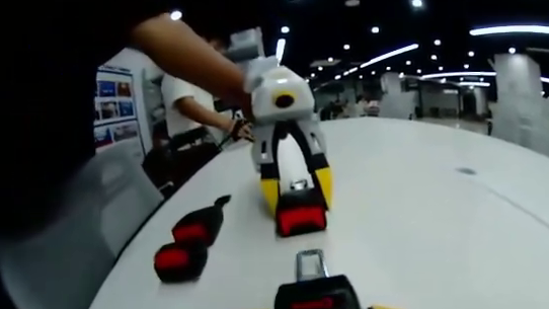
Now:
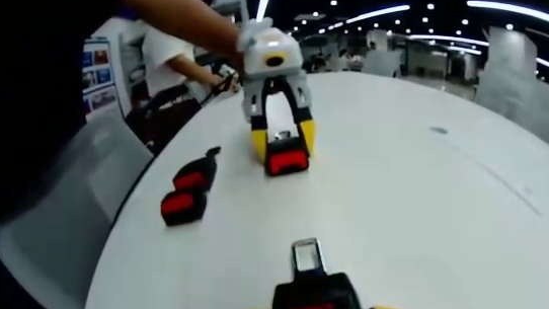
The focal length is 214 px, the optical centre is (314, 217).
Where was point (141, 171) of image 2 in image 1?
[147, 216]
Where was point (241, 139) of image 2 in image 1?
[251, 189]
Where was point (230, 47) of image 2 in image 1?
[237, 89]
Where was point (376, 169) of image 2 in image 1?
[402, 223]
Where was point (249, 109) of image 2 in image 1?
[259, 157]
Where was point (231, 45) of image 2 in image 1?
[238, 86]
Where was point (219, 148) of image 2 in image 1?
[229, 197]
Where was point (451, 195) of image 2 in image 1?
[487, 247]
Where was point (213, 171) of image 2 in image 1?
[218, 223]
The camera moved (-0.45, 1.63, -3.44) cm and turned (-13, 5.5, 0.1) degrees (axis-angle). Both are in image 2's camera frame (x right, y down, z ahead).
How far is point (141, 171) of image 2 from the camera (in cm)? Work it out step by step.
Match in image 1: (147, 216)
Lens distortion: too large to triangulate
Depth ≈ 35.8 cm
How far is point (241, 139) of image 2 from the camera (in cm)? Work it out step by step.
Match in image 1: (251, 189)
Lens distortion: too large to triangulate
Depth ≈ 37.7 cm
